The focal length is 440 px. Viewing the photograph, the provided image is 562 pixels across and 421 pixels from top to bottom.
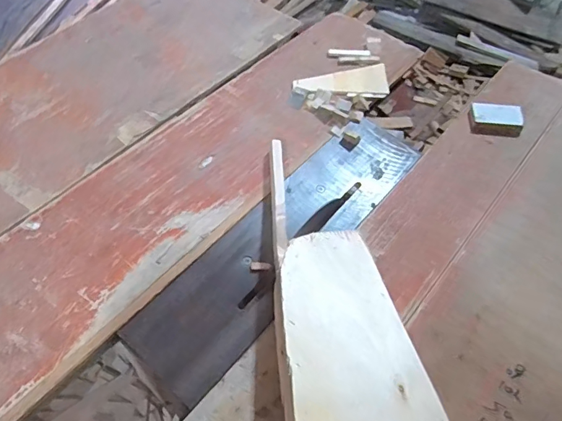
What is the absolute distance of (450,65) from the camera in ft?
7.495

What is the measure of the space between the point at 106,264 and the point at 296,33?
2.353 ft

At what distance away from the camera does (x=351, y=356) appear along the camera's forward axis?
0.550 meters

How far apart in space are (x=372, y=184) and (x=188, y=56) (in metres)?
0.510

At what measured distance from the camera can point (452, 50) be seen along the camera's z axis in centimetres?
232.7

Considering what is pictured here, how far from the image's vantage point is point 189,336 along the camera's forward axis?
62.6 cm

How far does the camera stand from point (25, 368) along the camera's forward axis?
578mm

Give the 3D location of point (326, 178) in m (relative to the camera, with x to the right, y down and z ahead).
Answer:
(0.082, -0.057, 0.795)

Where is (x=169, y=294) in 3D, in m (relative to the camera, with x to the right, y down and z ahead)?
(-0.166, 0.125, 0.655)

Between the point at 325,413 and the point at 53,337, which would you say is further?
the point at 53,337

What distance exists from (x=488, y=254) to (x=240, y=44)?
70.3 cm

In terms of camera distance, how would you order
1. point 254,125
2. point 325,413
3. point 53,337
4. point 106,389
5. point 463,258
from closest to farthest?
point 325,413, point 53,337, point 463,258, point 254,125, point 106,389

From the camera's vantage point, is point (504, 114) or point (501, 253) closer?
point (501, 253)

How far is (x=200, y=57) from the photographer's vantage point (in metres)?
0.988

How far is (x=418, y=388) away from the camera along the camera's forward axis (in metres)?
0.525

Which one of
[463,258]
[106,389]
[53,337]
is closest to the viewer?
[53,337]

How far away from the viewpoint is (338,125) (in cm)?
86.3

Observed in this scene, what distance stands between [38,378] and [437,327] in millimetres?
549

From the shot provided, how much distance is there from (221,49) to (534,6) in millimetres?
2142

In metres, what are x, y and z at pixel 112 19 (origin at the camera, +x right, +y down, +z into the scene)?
(-0.405, -0.459, 1.060)

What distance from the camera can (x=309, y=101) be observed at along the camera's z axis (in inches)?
35.81

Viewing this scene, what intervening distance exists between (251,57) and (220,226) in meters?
0.476

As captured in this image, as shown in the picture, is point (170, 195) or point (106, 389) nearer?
point (170, 195)
